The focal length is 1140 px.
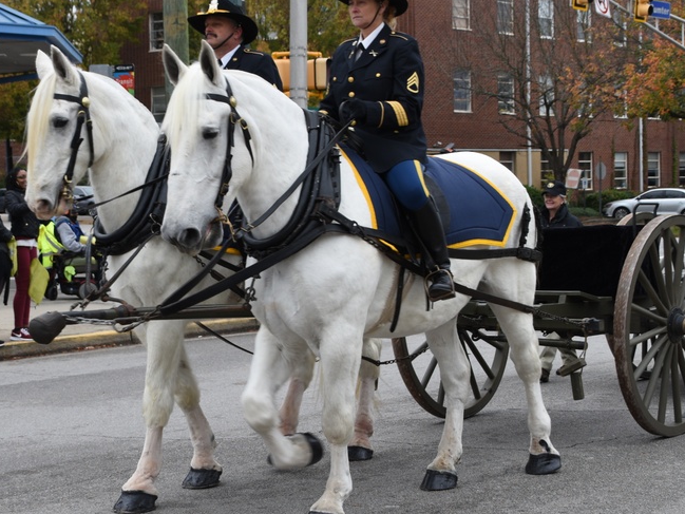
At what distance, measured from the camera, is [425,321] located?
248 inches

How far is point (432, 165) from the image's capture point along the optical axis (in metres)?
6.73

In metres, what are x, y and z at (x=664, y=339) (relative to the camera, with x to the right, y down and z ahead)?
(2.11, 0.54, 7.45)

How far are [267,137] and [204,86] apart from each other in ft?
1.58

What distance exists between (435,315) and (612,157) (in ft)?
161

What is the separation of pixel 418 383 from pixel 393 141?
270cm

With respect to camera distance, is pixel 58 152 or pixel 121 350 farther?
pixel 121 350

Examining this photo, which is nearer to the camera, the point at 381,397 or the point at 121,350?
the point at 381,397

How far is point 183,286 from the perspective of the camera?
19.0 ft

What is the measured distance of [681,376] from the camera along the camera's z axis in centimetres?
789

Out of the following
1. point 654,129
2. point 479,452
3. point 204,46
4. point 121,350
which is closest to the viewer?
point 204,46

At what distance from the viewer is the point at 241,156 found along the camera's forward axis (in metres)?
5.28

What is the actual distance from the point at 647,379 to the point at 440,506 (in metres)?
2.79

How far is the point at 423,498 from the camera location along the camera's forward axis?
621 centimetres

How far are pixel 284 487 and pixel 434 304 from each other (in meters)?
1.38

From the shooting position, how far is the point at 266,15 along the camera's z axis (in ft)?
128

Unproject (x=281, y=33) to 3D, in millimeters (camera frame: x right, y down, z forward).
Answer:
(-2159, -7891, 39879)

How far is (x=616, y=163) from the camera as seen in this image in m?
54.1

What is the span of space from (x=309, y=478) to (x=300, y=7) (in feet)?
38.5

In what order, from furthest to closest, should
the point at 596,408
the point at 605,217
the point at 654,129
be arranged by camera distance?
the point at 654,129 > the point at 605,217 > the point at 596,408

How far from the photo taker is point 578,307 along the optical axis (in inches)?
308

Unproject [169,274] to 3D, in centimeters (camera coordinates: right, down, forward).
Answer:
(-95, 10, 624)
